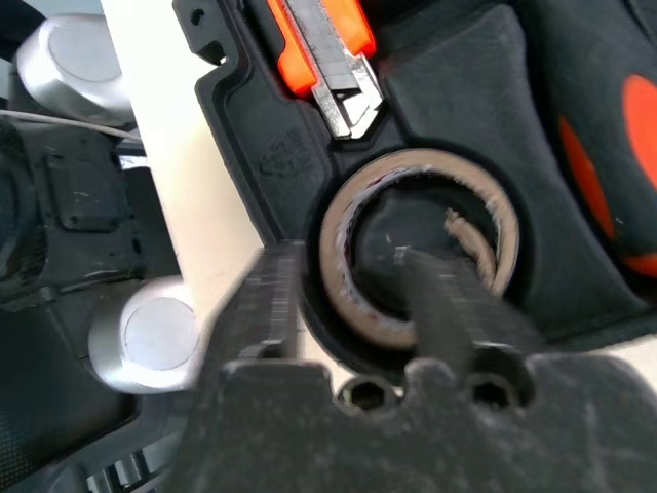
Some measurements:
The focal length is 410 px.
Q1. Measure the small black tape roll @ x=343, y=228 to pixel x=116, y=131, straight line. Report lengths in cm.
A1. 30.2 centimetres.

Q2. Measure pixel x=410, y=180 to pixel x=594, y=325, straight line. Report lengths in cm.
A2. 5.4 centimetres.

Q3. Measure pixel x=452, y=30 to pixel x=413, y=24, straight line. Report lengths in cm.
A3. 1.2 centimetres.

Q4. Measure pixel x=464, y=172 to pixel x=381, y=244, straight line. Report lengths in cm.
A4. 2.8 centimetres.

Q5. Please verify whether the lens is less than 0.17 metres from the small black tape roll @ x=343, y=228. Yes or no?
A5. Yes.

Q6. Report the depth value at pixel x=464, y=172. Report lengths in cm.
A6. 9.9 centimetres.

